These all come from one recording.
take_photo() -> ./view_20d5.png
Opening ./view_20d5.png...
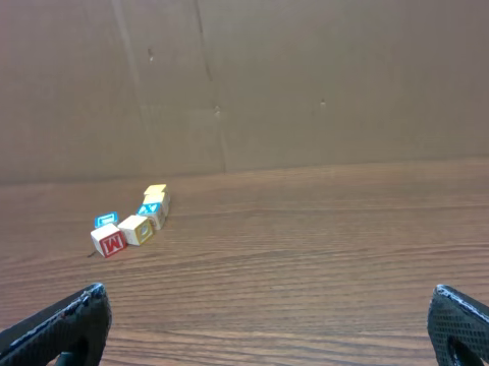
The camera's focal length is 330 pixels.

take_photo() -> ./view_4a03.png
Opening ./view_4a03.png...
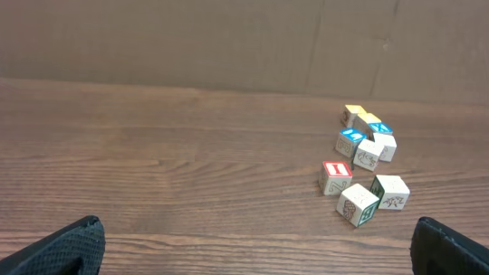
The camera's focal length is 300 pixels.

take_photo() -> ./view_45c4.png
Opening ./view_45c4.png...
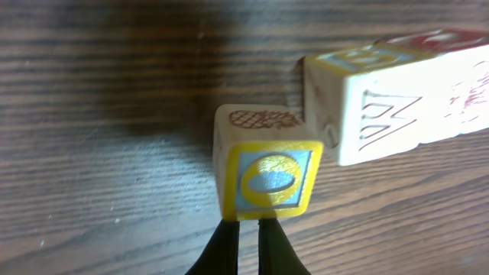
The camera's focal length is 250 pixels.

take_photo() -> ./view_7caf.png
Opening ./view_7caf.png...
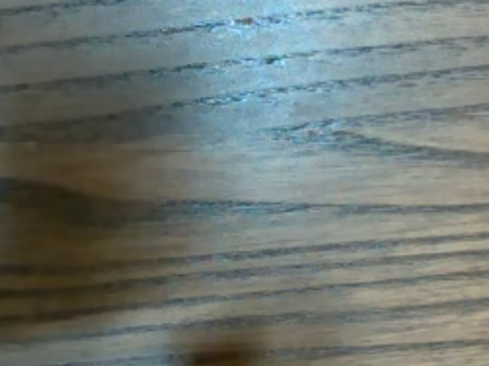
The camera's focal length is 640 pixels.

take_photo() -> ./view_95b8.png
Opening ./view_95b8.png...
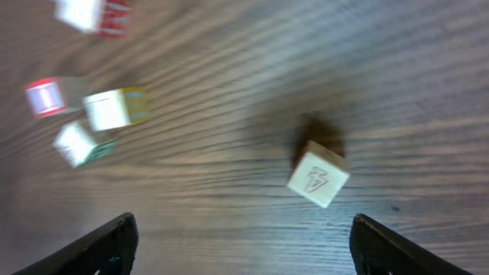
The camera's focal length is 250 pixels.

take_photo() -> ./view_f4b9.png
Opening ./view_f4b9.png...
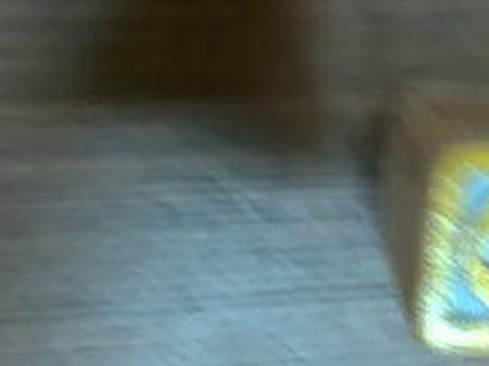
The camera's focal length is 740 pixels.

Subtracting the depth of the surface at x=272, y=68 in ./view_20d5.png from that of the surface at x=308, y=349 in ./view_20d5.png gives -277 millimeters.
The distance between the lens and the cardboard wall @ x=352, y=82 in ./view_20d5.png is 543 millimeters.
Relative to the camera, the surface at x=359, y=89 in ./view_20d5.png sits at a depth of 545 millimeters.
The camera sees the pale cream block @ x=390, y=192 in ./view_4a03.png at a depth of 330 millimeters.
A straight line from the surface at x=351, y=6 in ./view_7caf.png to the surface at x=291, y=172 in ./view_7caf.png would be 34 millimeters long.
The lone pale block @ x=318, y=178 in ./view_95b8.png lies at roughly 159 millimeters from the camera.
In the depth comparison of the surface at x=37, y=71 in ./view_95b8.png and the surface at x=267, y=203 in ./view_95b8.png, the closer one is the surface at x=267, y=203 in ./view_95b8.png.
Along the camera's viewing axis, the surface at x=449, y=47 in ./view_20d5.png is 492 millimeters out.
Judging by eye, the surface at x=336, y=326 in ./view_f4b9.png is 133 millimeters from the camera.
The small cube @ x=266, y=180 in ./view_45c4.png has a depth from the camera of 75 millimeters.
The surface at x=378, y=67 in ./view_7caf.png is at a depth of 124 millimeters.
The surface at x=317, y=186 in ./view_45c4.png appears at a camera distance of 124 millimeters.
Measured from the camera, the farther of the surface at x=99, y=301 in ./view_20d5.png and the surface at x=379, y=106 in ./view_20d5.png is the surface at x=379, y=106 in ./view_20d5.png.
